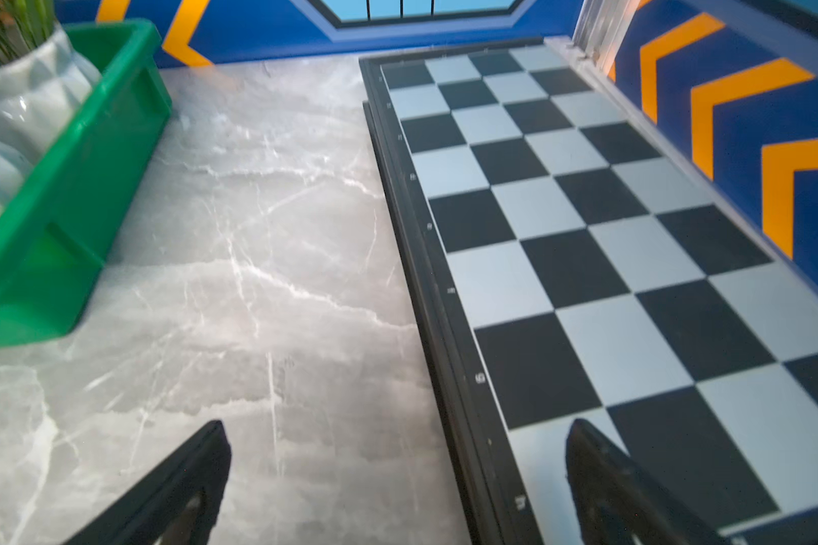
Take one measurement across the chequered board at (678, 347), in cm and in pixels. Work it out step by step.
Actual size ~ 23.3 cm
Edges: (586, 83), (740, 524)
Apparent size = sqrt((740 - 586)**2 + (524 - 83)**2) = 467 px
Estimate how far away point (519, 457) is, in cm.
11.0
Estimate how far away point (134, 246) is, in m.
0.215
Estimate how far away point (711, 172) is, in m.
0.305
